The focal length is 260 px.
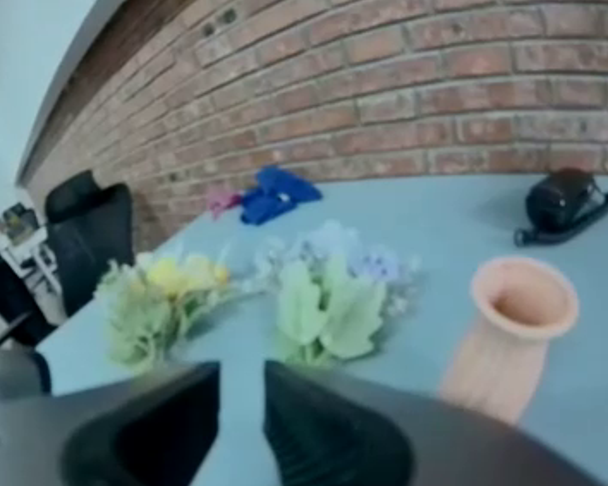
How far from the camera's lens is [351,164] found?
57.2cm

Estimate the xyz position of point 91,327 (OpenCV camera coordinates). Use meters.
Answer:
(-0.350, 0.151, 0.330)

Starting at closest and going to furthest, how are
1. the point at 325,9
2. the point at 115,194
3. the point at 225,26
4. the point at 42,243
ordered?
the point at 325,9
the point at 225,26
the point at 115,194
the point at 42,243

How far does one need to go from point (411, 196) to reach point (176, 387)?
1.558 feet

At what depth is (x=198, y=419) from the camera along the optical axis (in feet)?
0.274

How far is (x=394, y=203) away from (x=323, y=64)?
30.8 cm

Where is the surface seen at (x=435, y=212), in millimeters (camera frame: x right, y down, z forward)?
(209, -47, 404)

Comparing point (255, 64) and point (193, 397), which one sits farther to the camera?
point (255, 64)

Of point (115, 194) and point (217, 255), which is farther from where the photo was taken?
point (115, 194)

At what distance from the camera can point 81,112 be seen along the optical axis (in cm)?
84.7

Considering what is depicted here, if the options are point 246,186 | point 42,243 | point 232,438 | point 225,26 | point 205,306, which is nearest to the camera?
point 232,438

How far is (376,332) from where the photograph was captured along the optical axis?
9.88 inches

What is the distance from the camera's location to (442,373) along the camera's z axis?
0.660 ft

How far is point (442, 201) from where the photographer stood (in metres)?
0.426

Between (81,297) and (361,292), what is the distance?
3.893 ft

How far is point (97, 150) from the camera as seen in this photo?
96.3 centimetres

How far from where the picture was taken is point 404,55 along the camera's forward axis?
408mm

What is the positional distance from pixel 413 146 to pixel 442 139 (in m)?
0.058

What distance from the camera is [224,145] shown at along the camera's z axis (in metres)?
0.672

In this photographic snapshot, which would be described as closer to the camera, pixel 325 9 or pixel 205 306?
pixel 205 306

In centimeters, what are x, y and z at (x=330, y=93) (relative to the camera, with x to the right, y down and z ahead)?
(6.6, -30.7, 49.8)

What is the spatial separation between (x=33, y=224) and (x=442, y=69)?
387.7 centimetres

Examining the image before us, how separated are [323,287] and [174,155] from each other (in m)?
0.789
